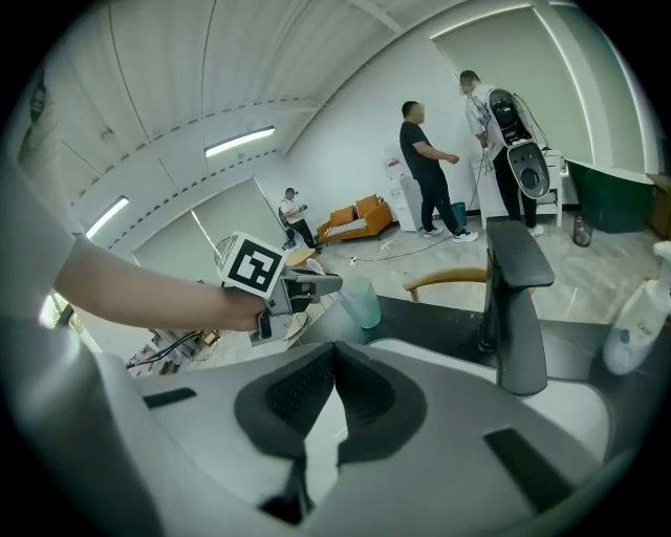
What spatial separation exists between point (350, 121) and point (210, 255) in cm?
387.6

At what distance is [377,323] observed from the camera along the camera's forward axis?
1.037 feet

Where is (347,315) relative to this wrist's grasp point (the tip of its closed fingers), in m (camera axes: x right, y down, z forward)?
(0.038, 0.071, 0.287)

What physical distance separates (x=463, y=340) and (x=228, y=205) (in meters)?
4.29

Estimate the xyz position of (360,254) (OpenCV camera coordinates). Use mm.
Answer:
(395, -200, 2493)

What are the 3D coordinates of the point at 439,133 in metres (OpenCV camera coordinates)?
(1.344, -1.716, 1.452)

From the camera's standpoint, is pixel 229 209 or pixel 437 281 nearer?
pixel 437 281

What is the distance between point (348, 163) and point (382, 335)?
3.15 metres

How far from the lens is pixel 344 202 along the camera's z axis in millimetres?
3319

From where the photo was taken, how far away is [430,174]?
130.4cm

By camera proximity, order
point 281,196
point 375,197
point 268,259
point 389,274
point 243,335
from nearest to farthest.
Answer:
1. point 268,259
2. point 389,274
3. point 243,335
4. point 375,197
5. point 281,196

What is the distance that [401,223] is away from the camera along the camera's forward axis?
2.38m

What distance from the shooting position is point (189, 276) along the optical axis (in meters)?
2.78

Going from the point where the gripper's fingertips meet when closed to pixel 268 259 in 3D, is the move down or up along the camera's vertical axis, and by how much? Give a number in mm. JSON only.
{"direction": "up", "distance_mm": 62}

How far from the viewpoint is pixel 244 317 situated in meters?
0.20

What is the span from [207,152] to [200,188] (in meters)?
1.77

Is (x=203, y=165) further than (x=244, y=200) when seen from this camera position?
No

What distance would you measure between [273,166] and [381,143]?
112.13 inches

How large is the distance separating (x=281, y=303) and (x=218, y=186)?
418.2 cm

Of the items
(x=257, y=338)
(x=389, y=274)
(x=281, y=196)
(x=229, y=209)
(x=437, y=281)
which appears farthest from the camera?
(x=281, y=196)

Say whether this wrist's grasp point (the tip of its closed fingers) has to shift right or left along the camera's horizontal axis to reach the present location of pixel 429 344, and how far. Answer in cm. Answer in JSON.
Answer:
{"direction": "right", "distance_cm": 16.6}

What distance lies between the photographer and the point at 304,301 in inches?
11.11

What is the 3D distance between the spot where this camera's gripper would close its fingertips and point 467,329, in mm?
257

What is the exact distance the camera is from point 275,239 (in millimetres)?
3878

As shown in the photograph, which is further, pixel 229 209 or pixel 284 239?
pixel 284 239

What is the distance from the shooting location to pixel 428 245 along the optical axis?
1.78 m

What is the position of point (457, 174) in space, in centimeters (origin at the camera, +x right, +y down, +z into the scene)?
(162.7, -122.9, 161.9)
